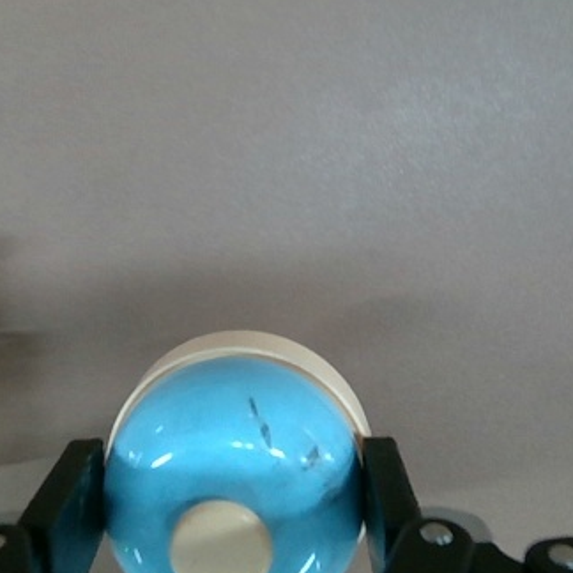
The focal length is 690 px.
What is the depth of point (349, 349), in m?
0.224
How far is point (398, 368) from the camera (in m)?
0.223
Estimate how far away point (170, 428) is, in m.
0.143
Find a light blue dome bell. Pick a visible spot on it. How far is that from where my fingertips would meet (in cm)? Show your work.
Where the fingertips would meet: at (231, 469), depth ≈ 16.4 cm
Light blue dome bell: at (230, 483), depth ≈ 13.6 cm
Ahead = object depth − fingertip depth = 13.6 − 16.4 = -2.8 cm
Right of the fingertips ≈ 0.2 cm
Down from the fingertips ≈ -0.7 cm
Total distance = √(ahead² + right² + down²) = √((-2.8)² + 0.2² + (-0.7)²) = 2.9 cm
